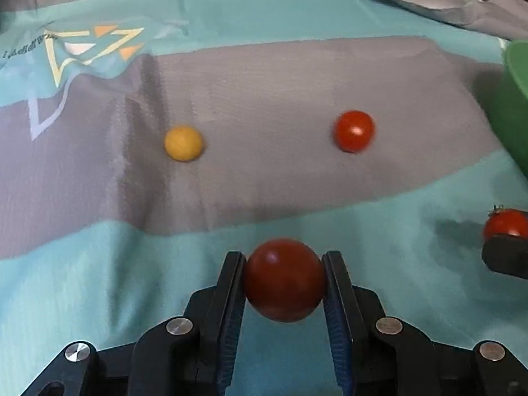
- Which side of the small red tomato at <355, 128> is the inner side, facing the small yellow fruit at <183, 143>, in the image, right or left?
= left
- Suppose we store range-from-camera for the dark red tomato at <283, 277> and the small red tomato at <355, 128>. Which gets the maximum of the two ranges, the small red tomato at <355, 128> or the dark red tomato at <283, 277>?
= the small red tomato
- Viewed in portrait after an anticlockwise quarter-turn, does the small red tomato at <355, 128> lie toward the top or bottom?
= top
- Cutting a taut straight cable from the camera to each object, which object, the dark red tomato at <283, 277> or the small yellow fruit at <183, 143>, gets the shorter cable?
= the dark red tomato
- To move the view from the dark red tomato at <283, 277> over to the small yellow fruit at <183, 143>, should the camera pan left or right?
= left
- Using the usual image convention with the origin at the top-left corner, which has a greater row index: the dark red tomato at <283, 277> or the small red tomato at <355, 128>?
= the dark red tomato
